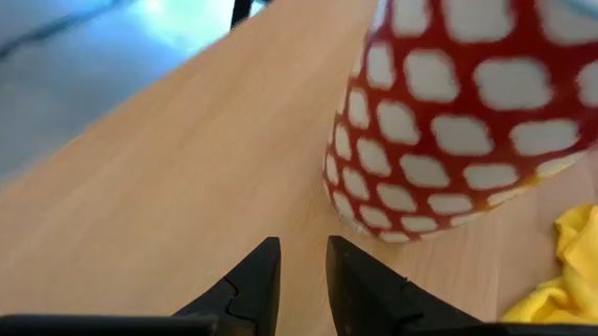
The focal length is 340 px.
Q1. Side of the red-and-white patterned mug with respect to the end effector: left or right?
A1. right

